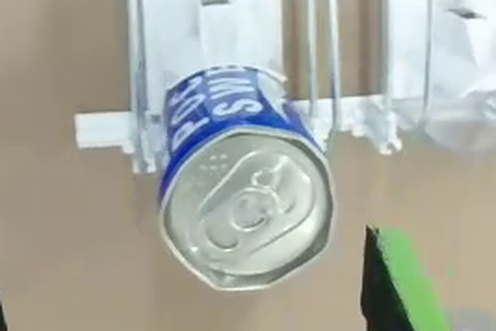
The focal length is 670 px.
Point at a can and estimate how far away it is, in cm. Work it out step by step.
Position in the image: (248, 205)
Opposite edges: (162, 177), (329, 177)
Apparent size = 329 - 162 = 167 px
Actual size ≈ 4.8 cm
Depth = focal length · actual size / apparent size = 670 · 4.8 / 167 = 19.3 cm
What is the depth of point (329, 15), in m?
0.315
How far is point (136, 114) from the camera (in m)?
0.322
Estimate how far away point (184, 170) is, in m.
0.185
